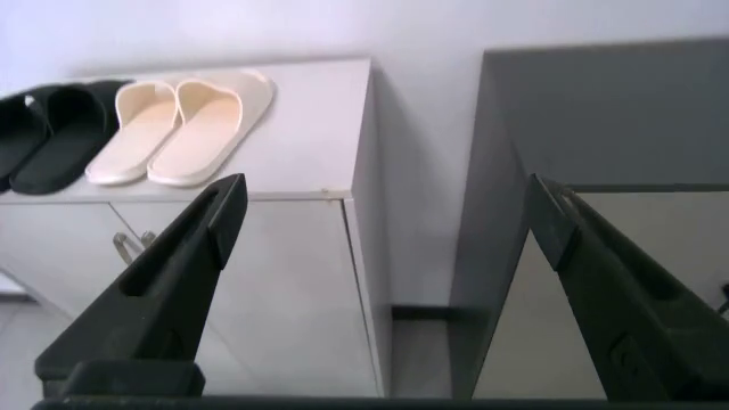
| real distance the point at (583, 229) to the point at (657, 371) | 0.037 meters |
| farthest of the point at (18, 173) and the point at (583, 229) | The point at (18, 173) |
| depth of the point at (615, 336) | 0.081 meters |
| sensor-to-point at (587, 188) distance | 0.391 meters |
